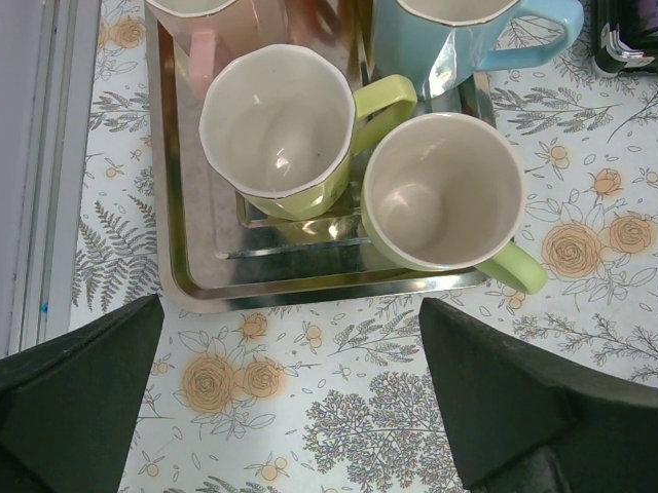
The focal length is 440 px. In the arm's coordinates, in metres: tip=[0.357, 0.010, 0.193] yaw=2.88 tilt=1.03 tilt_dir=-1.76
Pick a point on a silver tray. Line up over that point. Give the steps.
Silver tray: pixel (246, 259)
Where the gripper would land: (322, 314)
Gap right in the image ≈ -0.058 m
Gap up in the image ≈ 0.041 m
Image right, in the arm's axes = (cos(yaw), sin(yaw)) = (cos(2.88), sin(2.88)) = (-0.966, 0.259)
Image up, in the arm's axes = (-sin(yaw), cos(yaw)) = (-0.259, -0.966)
Move = gap right × image right + gap up × image up = -0.058 × (-0.966, 0.259) + 0.041 × (-0.259, -0.966) = (0.045, -0.055) m
Target = tip + move = (0.357, 0.010) + (0.045, -0.055) = (0.402, -0.045) m
Distance to move = √(0.045² + (-0.055)²) = 0.071 m
Lined up to begin with (within 0.02 m)? 0.071 ≥ 0.02, so no
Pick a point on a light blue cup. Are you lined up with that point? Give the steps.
Light blue cup: pixel (436, 35)
Where the gripper would land: (322, 314)
Gap right in the image ≈ 0.069 m
Gap up in the image ≈ 0.147 m
Image right, in the arm's axes = (cos(yaw), sin(yaw)) = (cos(2.88), sin(2.88)) = (-0.966, 0.259)
Image up, in the arm's axes = (-sin(yaw), cos(yaw)) = (-0.259, -0.966)
Move = gap right × image right + gap up × image up = 0.069 × (-0.966, 0.259) + 0.147 × (-0.259, -0.966) = (-0.105, -0.124) m
Target = tip + move = (0.357, 0.010) + (-0.105, -0.124) = (0.252, -0.114) m
Distance to move = √((-0.105)² + (-0.124)²) = 0.162 m
Lined up (within 0.02 m)? 0.162 ≥ 0.02, so no
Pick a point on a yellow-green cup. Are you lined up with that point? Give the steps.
Yellow-green cup: pixel (282, 138)
Where the gripper would land: (322, 314)
Gap right in the image ≈ -0.027 m
Gap up in the image ≈ 0.126 m
Image right, in the arm's axes = (cos(yaw), sin(yaw)) = (cos(2.88), sin(2.88)) = (-0.966, 0.259)
Image up, in the arm's axes = (-sin(yaw), cos(yaw)) = (-0.259, -0.966)
Move = gap right × image right + gap up × image up = -0.027 × (-0.966, 0.259) + 0.126 × (-0.259, -0.966) = (-0.007, -0.129) m
Target = tip + move = (0.357, 0.010) + (-0.007, -0.129) = (0.350, -0.119) m
Distance to move = √((-0.007)² + (-0.129)²) = 0.129 m
Lined up (within 0.02 m)? 0.129 ≥ 0.02, so no
